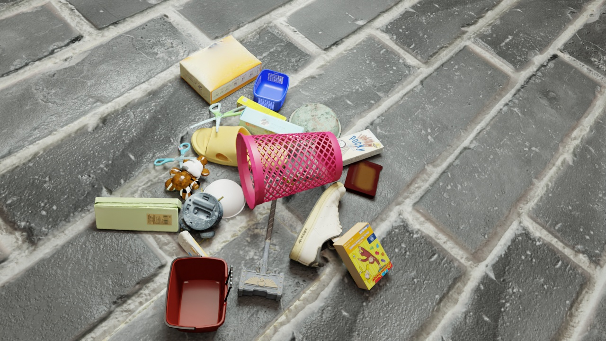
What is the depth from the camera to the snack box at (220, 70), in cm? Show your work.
Edge pixels: (190, 86), (249, 51)
Actual size parallel to the image plane ≈ 20.1 cm
Size in the image = √((249 - 190)² + (86 - 51)²) = 69 px
Focal length ≈ 430 px
Distance = focal length · actual size / size in the image = 430 · 20.1 / 69 = 125.3 cm
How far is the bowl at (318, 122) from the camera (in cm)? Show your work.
Edge pixels: (289, 117), (341, 127)
Actual size parallel to the image plane ≈ 15.3 cm
Size in the image = √((341 - 289)² + (127 - 117)²) = 53 px
Distance = focal length · actual size / size in the image = 430 · 15.3 / 53 = 124.1 cm
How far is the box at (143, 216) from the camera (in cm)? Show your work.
Edge pixels: (94, 213), (178, 215)
Actual size parallel to the image plane ≈ 19.6 cm
Size in the image = √((178 - 94)² + (215 - 213)²) = 84 px
Distance = focal length · actual size / size in the image = 430 · 19.6 / 84 = 100.3 cm
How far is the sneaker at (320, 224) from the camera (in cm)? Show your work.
Edge pixels: (343, 184), (302, 264)
Actual size parallel to the image plane ≈ 22.0 cm
Size in the image = √((343 - 302)² + (264 - 184)²) = 90 px
Distance = focal length · actual size / size in the image = 430 · 22.0 / 90 = 105.1 cm
